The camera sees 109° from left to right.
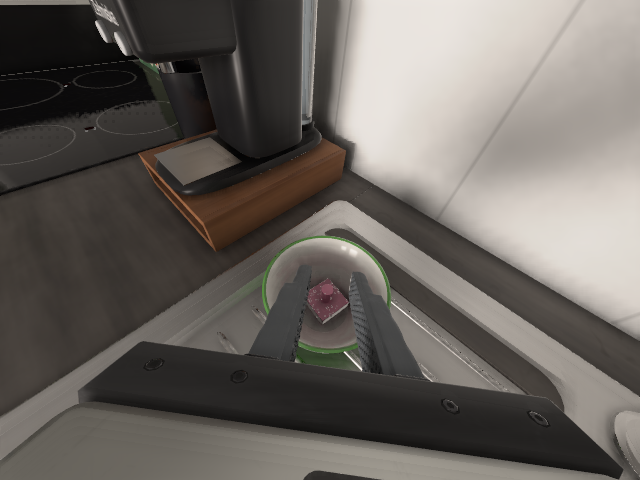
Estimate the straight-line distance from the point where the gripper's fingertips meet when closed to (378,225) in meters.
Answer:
0.202

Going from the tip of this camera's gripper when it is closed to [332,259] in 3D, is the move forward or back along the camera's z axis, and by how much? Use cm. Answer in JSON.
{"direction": "forward", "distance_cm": 9.2}

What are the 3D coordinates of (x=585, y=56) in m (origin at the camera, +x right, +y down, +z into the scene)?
(0.241, -0.167, 0.210)

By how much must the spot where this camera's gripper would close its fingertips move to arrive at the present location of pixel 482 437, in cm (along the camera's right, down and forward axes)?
(3.0, 1.1, -14.9)

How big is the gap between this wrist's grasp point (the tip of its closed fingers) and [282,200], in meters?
0.199

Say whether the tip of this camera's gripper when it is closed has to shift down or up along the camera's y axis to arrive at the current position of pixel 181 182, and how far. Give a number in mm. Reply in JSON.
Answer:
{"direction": "up", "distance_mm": 110}

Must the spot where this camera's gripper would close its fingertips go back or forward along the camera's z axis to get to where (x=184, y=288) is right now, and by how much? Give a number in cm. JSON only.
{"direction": "forward", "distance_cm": 8.2}

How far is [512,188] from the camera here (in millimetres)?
300

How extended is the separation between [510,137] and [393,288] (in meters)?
0.230

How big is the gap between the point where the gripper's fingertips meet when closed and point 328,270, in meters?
0.097

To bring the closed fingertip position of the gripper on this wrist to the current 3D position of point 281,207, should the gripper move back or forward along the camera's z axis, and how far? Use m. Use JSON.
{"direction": "forward", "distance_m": 0.167}

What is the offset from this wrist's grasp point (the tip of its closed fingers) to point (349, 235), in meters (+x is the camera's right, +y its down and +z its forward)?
(0.037, -0.044, 0.159)

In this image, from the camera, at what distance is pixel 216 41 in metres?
0.226

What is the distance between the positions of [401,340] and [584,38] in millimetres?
315

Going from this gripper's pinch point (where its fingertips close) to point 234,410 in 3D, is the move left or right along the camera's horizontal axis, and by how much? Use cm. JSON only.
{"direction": "left", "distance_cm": 2.9}

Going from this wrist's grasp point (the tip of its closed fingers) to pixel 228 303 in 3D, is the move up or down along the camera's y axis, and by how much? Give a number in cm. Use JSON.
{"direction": "down", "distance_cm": 4.0}

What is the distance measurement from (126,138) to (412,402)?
649mm

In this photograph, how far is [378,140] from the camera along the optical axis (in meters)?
0.400

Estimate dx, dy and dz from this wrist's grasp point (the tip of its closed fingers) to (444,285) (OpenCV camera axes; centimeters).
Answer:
(16.1, 2.6, 11.1)

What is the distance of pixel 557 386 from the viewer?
0.248 meters
